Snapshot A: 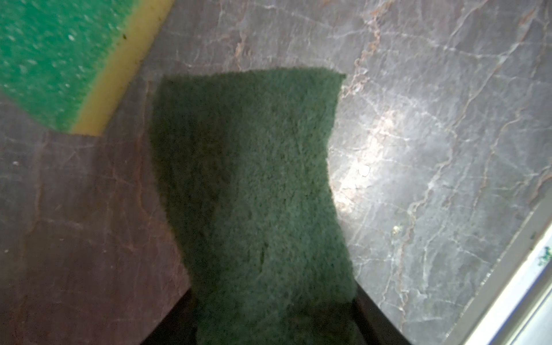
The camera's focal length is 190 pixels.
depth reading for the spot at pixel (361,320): 2.7 inches
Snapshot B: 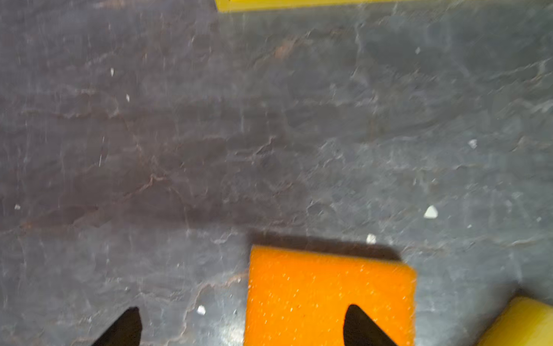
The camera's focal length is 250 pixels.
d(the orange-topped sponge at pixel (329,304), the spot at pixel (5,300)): 10.8 inches
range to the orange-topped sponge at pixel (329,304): 7.3 inches
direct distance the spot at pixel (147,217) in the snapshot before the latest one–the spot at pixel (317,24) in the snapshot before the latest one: 4.6 inches
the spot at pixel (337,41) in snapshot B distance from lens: 8.9 inches
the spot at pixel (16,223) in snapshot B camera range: 7.9 inches
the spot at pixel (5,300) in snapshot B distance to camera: 7.7 inches
